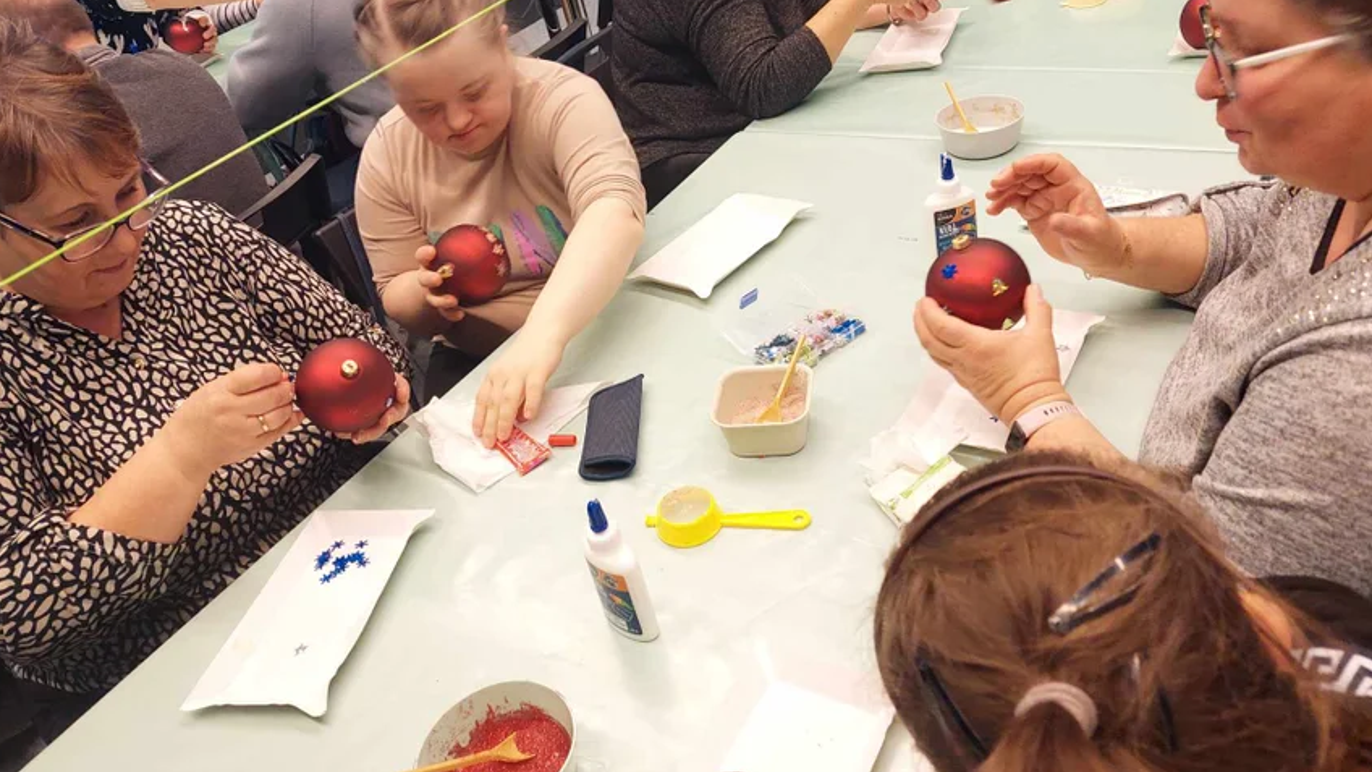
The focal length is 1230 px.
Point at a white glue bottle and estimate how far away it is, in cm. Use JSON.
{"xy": [618, 580], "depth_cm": 98.4}
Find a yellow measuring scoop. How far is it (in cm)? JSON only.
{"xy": [709, 520], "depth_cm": 112.5}
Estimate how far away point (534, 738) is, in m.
0.961
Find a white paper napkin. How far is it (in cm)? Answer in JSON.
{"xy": [308, 614], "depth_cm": 113.8}
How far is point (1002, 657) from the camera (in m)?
0.659
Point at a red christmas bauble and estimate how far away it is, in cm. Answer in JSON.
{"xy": [979, 282], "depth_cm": 113.8}
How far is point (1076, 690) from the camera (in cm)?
62.9
